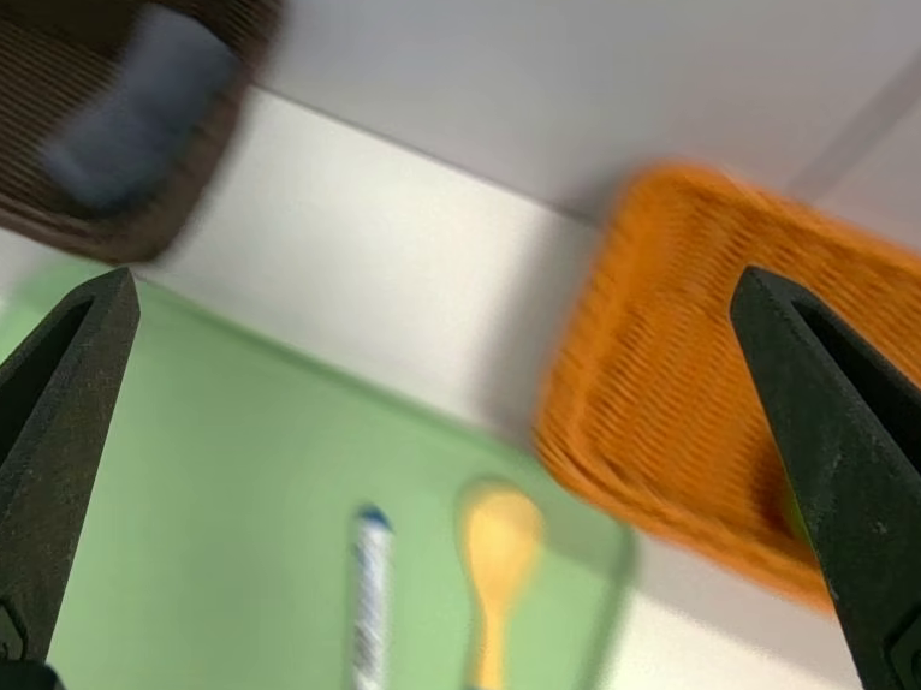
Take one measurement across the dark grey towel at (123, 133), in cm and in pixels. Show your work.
True size ≈ 12.4 cm
Edges: (75, 200), (203, 26)
Size in the image = √((203 − 75)² + (200 − 26)²) = 216 px
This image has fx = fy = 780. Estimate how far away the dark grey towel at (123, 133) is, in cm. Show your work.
Distance = focal length × true size / size in the image = 780 × 12.4 / 216 = 44.8 cm
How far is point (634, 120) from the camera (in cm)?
41.8
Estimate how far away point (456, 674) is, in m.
0.391
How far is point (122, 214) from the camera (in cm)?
46.2
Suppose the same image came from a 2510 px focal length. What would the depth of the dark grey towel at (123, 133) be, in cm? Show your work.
Distance = focal length × true size / size in the image = 2510 × 12.4 / 216 = 144.1 cm
